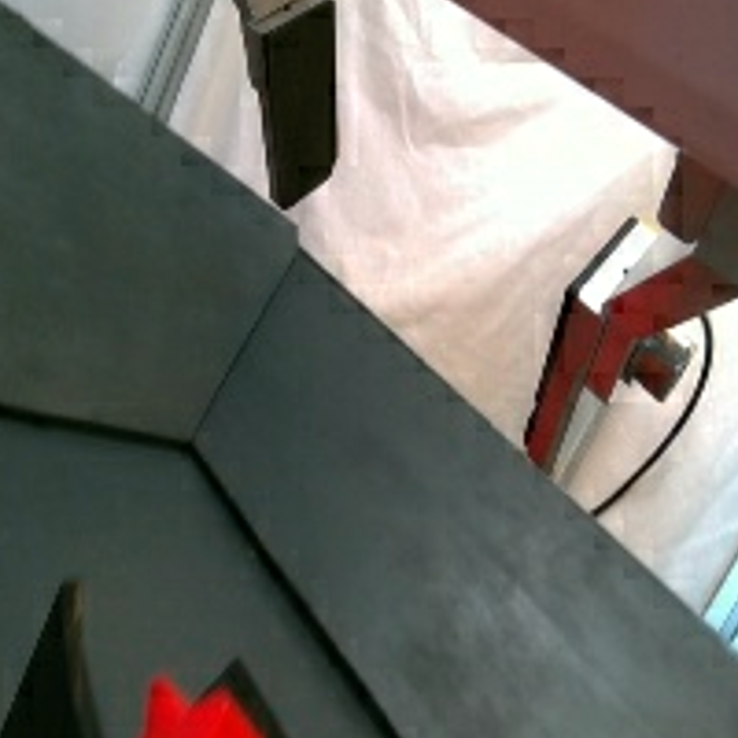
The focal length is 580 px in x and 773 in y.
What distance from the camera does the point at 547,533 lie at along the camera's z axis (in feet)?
1.414

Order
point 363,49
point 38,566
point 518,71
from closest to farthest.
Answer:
point 38,566, point 518,71, point 363,49

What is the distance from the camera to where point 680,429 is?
0.504 metres

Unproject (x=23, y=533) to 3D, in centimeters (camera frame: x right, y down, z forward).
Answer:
(-18.0, 6.4, 29.9)

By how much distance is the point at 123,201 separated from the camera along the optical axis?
1.484 feet

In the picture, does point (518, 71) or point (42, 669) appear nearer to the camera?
point (42, 669)

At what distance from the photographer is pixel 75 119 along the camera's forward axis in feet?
1.403

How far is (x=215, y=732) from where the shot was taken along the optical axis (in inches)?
5.89

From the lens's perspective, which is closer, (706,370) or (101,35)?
(706,370)

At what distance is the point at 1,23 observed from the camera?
0.392m

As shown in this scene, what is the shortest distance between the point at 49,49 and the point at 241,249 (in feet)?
0.640

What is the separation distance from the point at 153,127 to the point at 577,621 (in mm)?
440

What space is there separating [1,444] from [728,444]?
1.786ft

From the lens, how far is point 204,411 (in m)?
0.495

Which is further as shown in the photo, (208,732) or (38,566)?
(38,566)

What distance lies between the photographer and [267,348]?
1.773 feet

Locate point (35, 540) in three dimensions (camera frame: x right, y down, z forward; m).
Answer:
(-0.175, 0.067, 0.300)

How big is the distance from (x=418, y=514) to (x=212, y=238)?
0.264 metres

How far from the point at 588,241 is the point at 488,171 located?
0.131 metres

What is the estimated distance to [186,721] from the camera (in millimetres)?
151

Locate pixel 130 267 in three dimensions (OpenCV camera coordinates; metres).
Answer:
(-0.184, -0.059, 0.450)

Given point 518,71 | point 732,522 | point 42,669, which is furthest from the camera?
point 518,71

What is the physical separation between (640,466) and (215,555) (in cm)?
37.3
